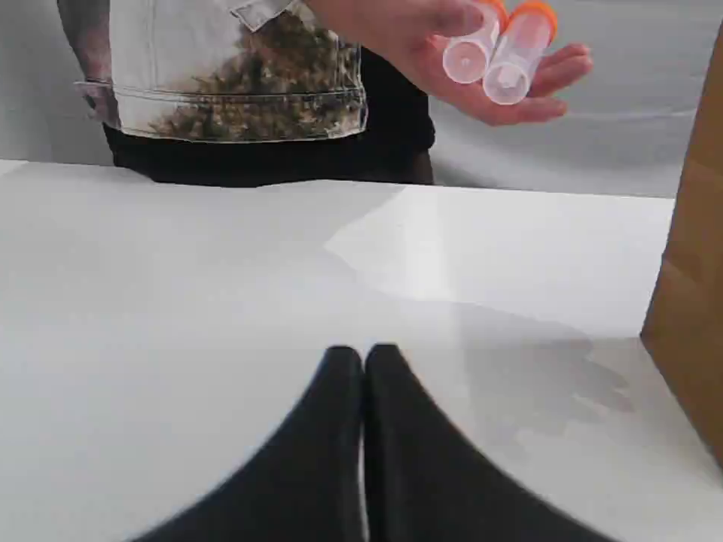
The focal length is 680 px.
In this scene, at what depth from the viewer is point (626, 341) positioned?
1.555ft

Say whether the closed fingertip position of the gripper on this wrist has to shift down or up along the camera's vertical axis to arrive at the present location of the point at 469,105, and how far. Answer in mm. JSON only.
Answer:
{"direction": "up", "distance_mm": 133}

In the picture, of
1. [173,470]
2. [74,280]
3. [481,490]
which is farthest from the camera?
[74,280]

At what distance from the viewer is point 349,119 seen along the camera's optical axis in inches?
24.98

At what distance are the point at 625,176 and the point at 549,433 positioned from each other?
97.5 centimetres

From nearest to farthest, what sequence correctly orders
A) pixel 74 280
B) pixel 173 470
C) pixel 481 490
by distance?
pixel 481 490 < pixel 173 470 < pixel 74 280

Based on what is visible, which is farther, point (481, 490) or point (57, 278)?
point (57, 278)

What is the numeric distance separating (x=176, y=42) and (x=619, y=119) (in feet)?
2.884

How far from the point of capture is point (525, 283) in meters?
0.534

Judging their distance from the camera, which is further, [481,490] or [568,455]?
[568,455]

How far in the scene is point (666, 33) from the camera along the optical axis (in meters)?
1.114

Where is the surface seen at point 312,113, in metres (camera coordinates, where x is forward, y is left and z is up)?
(0.613, 0.045, 0.144)

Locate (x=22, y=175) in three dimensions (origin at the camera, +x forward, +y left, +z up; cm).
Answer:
(66.9, 33.6, 9.5)

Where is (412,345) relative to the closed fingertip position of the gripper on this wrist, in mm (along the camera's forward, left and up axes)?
(336, -33, -27)

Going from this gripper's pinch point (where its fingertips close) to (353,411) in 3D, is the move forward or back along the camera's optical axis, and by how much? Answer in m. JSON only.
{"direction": "back", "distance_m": 0.030}

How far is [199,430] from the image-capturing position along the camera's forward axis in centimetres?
38.5

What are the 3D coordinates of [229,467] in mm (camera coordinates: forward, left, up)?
(362, 69, -102)

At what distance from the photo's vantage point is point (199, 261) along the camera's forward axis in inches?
21.31

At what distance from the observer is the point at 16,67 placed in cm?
109.1

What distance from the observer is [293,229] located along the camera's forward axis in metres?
0.598

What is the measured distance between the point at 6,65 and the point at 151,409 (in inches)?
35.95

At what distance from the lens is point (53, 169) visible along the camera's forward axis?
68.8 centimetres

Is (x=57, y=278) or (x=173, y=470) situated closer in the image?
(x=173, y=470)

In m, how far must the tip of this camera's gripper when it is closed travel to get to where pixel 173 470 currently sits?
0.268

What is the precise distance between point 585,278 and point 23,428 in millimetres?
406

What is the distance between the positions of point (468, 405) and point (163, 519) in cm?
18.1

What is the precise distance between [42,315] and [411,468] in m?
0.454
